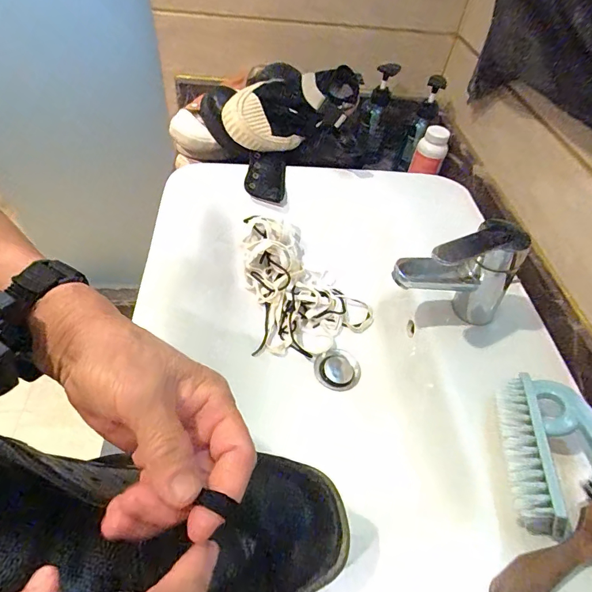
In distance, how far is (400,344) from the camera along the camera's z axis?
54.0 cm

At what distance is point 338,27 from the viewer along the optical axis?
706mm

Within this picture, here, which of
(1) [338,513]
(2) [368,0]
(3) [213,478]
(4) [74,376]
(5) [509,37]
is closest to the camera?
(3) [213,478]

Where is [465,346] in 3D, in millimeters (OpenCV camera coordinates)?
(175, 52, 412)

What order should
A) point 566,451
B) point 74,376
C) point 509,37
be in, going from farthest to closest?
point 509,37
point 566,451
point 74,376

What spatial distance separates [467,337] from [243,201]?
33.8cm

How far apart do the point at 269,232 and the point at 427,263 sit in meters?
0.236

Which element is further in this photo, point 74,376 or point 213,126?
point 213,126

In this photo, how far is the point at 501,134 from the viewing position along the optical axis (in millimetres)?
599

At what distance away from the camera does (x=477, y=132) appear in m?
0.633

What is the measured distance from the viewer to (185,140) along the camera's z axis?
0.622 metres

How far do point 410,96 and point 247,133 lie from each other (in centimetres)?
37.5

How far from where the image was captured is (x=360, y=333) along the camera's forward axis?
560 mm

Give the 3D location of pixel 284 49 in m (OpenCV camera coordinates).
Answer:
(-0.021, -0.443, 0.716)

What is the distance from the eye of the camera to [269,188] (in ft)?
1.868

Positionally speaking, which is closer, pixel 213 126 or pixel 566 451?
pixel 566 451

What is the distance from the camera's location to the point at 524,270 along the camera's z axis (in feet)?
1.600

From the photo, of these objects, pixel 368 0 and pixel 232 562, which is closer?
pixel 232 562

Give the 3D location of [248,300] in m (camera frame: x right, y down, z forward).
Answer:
(-0.064, 0.007, 0.537)

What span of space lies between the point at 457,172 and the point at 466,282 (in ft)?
1.195

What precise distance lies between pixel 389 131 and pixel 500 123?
19.6 cm

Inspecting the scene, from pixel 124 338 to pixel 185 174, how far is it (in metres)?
0.408

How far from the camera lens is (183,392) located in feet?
0.651
